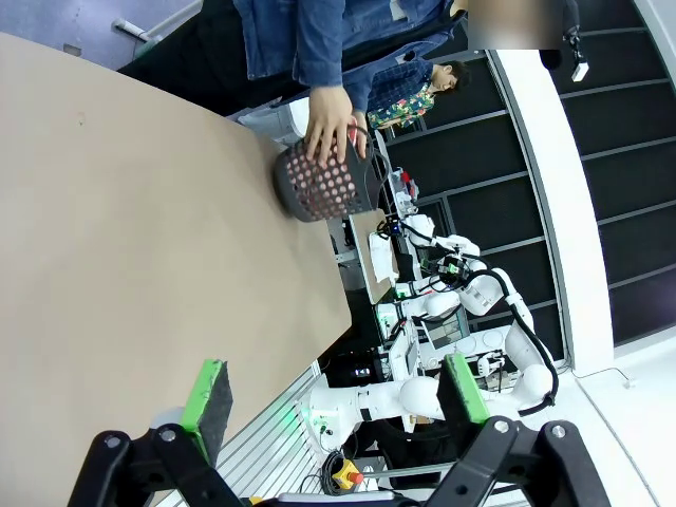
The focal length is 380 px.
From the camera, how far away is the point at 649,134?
3.11 m

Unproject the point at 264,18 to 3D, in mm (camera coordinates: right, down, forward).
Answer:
(-138, -463, 628)

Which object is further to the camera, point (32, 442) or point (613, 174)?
point (613, 174)

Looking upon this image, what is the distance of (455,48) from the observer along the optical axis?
370.3 centimetres

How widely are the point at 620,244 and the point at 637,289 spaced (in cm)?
58.2

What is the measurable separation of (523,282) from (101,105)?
4455 mm

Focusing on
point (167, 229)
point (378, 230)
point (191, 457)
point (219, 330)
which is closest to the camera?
point (191, 457)

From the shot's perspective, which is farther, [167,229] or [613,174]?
[613,174]

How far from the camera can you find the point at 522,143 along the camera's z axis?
3.78m

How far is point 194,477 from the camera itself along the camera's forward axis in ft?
0.30

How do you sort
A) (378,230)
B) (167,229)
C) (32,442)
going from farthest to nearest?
(378,230) → (167,229) → (32,442)

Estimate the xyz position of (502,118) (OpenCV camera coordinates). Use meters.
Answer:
(1.882, -1.602, 3.892)

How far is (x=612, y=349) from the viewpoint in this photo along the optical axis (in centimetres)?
350.5

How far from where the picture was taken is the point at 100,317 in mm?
384

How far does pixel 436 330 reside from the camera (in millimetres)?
3452

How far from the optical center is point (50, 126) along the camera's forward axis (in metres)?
0.35

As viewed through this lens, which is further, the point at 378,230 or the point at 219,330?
the point at 378,230

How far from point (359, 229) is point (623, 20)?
4.23 meters

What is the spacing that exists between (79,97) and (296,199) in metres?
0.59

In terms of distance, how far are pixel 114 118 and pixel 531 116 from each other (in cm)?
415.5

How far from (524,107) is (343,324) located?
11.878 ft

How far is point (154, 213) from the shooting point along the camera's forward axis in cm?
51.4

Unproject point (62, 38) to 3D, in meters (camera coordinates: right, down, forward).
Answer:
(-1.238, -1.000, 1.202)
